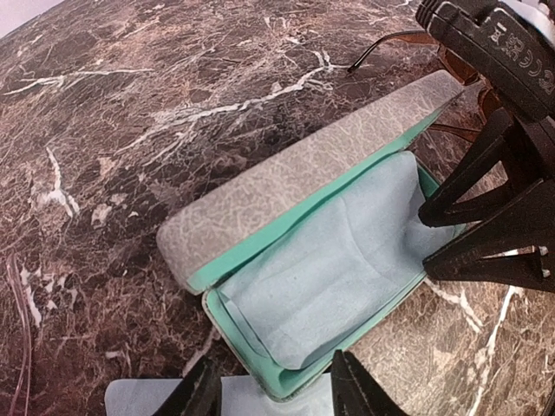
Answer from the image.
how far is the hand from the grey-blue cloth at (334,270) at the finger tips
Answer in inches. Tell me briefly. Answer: The gap between the jaw tips and the grey-blue cloth at (334,270) is about 2.9 inches.
